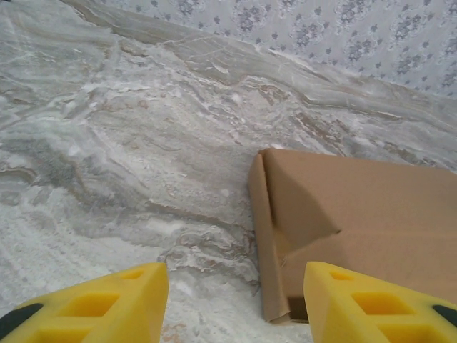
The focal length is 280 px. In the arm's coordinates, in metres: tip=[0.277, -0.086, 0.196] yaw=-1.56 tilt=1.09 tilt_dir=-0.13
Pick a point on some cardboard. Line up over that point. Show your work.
Cardboard: at (395, 199)
Spot straight below the gripper: (179, 335)
Offset right in the image ≈ 0.182 m
Offset up in the image ≈ 0.109 m
Image right, in the arm's axes = (cos(yaw), sin(yaw)) = (cos(-1.56), sin(-1.56)) = (0.011, -1.000)
Image up, in the arm's axes = (-sin(yaw), cos(yaw)) = (1.000, 0.011)
Move = offset right · image right + offset up · image up = 0.182 · (0.011, -1.000) + 0.109 · (1.000, 0.011) = (0.111, -0.181) m
Goal = tip + move = (0.277, -0.086) + (0.111, -0.181) = (0.388, -0.267) m
Length of the move = √(0.111² + (-0.181)²) = 0.212 m
Lined up already (within 0.02 m)? 0.212 ≥ 0.02, so no
